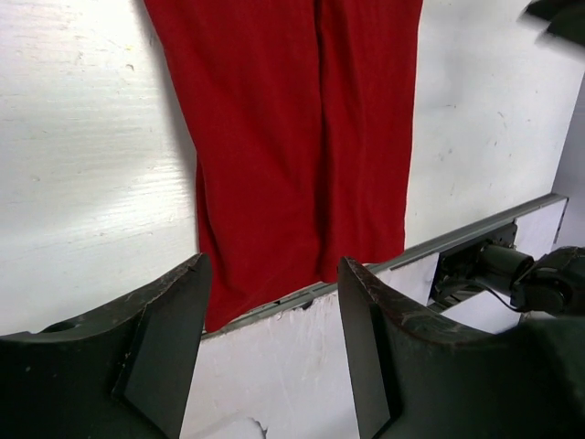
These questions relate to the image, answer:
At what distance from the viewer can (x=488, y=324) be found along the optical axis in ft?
2.120

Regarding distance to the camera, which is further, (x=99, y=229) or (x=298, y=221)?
(x=298, y=221)

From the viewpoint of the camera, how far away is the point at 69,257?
0.210 m

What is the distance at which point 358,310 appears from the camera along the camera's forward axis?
10.4 cm

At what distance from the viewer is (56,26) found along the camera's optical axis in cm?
17.5

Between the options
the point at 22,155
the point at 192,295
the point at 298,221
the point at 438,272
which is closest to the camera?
the point at 192,295

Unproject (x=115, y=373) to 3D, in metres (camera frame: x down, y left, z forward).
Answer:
(0.029, 0.033, 0.069)

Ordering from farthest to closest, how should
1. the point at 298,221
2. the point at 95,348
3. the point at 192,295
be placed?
the point at 298,221
the point at 192,295
the point at 95,348

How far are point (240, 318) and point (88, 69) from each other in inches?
8.25

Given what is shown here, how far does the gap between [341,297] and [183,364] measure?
61 millimetres

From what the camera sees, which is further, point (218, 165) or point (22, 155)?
point (218, 165)

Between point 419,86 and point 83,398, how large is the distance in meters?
0.359

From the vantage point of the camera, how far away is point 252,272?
0.272 m

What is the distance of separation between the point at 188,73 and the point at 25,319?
17.3cm

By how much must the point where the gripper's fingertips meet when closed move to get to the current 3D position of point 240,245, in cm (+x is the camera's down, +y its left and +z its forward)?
(0.0, 2.7, 11.1)

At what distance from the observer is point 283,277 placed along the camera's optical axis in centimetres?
30.0

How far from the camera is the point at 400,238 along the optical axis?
0.374 metres

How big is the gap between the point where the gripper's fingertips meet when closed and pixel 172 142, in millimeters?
120

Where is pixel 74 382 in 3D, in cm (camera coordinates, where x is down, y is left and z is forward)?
(2.5, 3.4, 5.6)

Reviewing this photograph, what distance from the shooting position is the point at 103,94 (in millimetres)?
195

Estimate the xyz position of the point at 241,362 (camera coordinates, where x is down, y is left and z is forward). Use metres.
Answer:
(0.123, 0.039, 0.315)

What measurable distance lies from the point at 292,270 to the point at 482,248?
336mm

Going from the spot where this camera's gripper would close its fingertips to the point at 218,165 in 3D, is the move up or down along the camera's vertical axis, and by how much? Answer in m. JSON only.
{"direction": "up", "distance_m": 0.054}

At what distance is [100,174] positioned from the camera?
0.676ft

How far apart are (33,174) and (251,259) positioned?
0.477 ft

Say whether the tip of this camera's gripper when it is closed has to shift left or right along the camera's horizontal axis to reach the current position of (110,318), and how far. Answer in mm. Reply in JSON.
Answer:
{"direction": "left", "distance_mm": 35}

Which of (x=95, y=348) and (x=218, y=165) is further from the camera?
(x=218, y=165)
